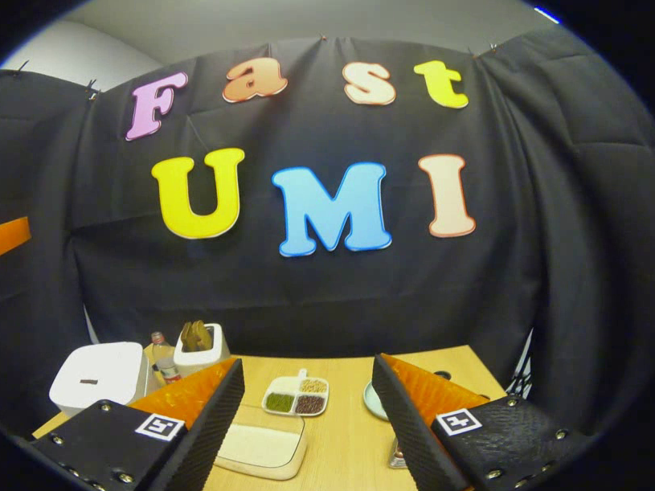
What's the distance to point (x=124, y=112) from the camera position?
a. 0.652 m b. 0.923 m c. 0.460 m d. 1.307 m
a. 0.652 m
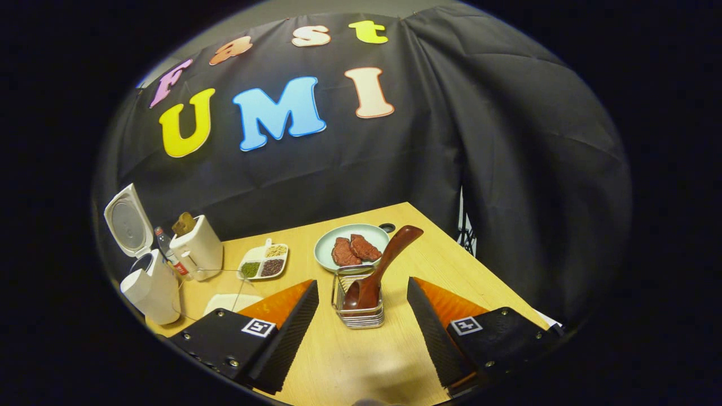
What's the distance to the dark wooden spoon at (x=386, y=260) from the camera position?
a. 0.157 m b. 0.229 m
b. 0.229 m
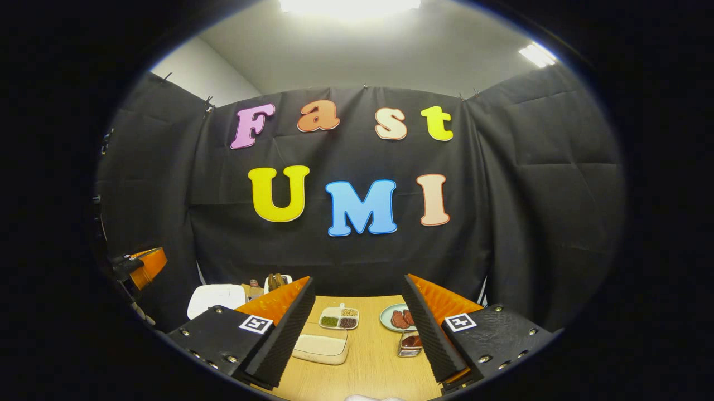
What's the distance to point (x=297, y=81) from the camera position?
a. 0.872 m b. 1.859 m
b. 1.859 m
